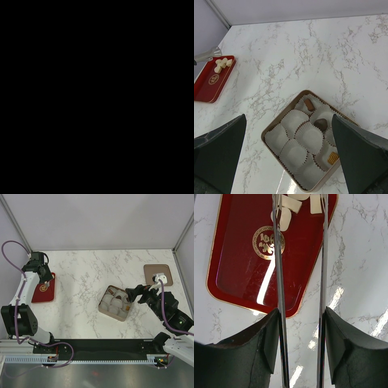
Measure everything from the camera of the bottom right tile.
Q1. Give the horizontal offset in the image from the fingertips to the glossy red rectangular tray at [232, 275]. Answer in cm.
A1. Approximately 13 centimetres left.

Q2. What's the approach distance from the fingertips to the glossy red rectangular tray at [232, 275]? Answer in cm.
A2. 12 centimetres ahead.

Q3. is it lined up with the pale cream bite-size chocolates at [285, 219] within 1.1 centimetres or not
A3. no

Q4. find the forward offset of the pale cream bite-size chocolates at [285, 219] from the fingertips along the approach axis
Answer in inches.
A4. About 6 inches along the axis.

